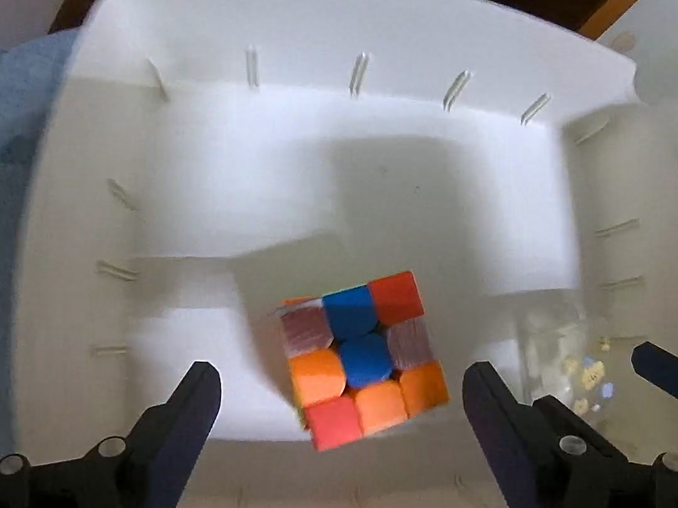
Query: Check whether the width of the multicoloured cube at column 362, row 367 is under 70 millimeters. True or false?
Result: True.
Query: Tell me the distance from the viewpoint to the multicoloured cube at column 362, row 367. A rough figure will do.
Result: Around 14 centimeters.
